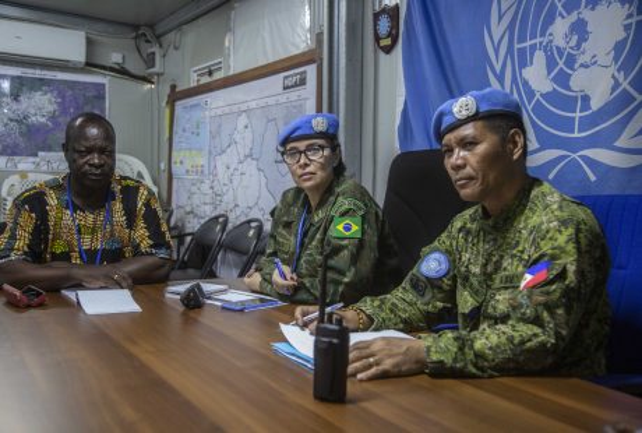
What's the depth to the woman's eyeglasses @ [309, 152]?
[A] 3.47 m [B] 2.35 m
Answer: B
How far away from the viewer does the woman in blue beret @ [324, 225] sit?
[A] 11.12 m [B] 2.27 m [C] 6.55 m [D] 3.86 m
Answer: B
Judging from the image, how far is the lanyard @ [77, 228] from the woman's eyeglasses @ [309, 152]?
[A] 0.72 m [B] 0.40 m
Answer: A
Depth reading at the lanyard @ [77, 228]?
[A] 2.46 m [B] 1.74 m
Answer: A
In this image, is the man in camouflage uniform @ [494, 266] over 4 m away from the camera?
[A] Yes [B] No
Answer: B
